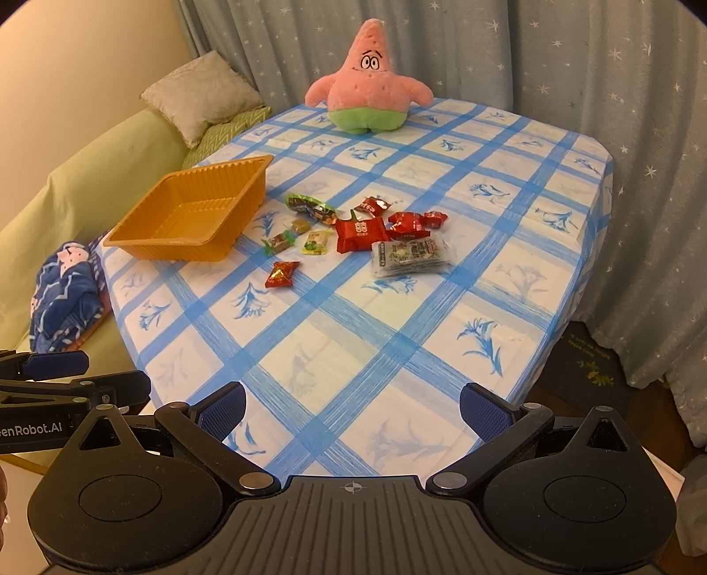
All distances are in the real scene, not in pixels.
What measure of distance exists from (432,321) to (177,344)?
0.298 meters

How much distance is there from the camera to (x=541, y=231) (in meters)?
0.370

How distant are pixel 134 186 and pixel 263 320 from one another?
1.348m

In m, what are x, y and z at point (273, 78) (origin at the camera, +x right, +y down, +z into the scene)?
(-0.350, -0.998, 1.171)

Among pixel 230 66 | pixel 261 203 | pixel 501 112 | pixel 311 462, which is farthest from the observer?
pixel 230 66

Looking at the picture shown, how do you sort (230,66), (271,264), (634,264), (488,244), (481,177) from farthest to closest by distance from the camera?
(230,66) > (634,264) > (481,177) > (271,264) > (488,244)

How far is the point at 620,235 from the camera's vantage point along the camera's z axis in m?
0.683

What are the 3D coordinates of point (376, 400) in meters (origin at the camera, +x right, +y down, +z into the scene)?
(0.021, 0.082, 0.281)

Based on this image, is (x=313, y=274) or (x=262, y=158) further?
(x=262, y=158)

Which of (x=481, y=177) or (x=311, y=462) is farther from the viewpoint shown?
(x=481, y=177)

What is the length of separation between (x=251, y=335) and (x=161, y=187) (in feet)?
1.400

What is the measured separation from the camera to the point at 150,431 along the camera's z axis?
0.073m

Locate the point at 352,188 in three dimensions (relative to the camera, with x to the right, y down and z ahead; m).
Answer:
(-0.001, -0.187, 0.501)

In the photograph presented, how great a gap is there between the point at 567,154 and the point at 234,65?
1.508 m

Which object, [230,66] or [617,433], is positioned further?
[230,66]

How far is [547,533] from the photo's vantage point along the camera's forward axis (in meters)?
0.038

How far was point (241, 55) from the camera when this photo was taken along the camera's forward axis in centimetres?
115.2

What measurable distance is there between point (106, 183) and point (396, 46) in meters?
1.282

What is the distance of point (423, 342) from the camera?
1.016ft

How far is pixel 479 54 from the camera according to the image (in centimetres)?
56.5

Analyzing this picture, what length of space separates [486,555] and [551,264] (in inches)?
14.87

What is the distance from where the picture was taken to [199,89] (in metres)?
1.122

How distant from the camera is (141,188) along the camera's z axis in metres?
1.229
